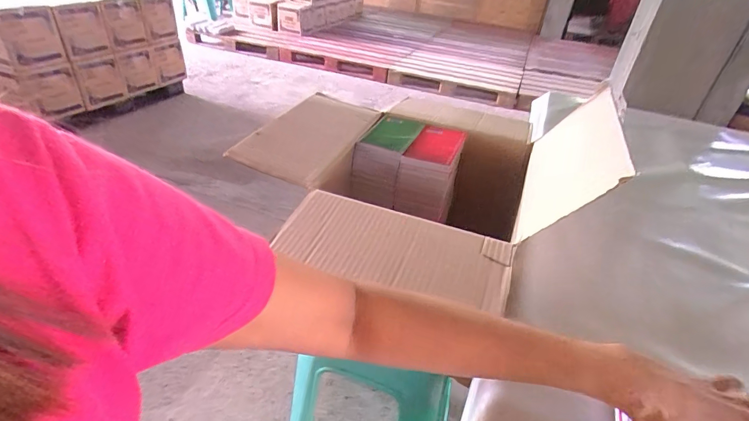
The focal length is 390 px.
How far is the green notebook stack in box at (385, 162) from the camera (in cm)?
69.6
